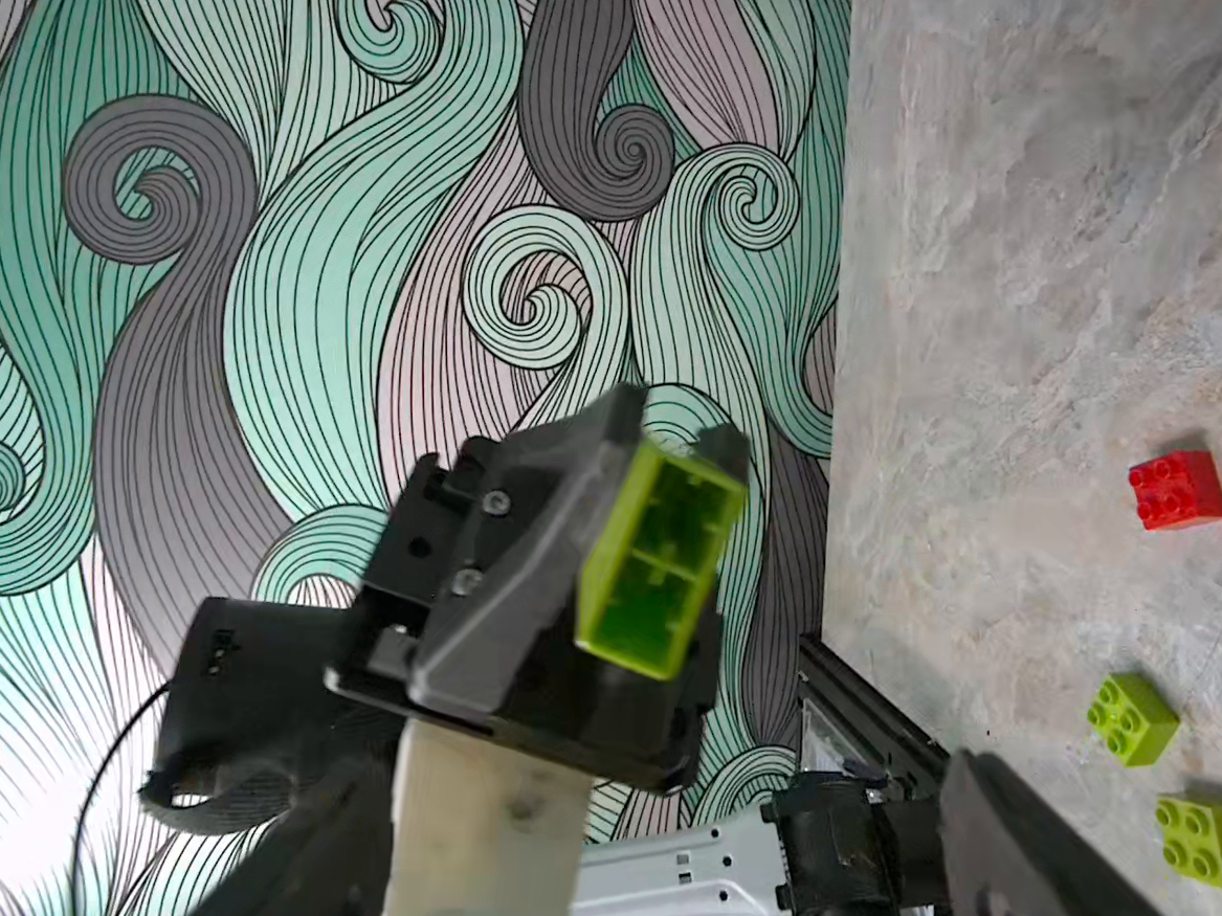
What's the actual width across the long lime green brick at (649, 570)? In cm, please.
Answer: 2.2 cm
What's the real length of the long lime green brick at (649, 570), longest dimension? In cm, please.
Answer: 3.8 cm
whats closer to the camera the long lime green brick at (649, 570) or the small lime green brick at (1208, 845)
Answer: the long lime green brick
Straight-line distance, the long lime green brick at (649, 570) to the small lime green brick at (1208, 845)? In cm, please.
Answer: 37.0 cm
